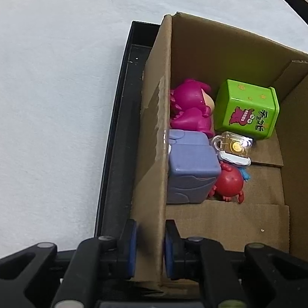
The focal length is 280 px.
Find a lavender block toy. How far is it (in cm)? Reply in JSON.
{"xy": [191, 168], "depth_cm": 19.9}
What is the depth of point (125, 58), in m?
0.283
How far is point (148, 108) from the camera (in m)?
0.210
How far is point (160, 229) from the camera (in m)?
0.133
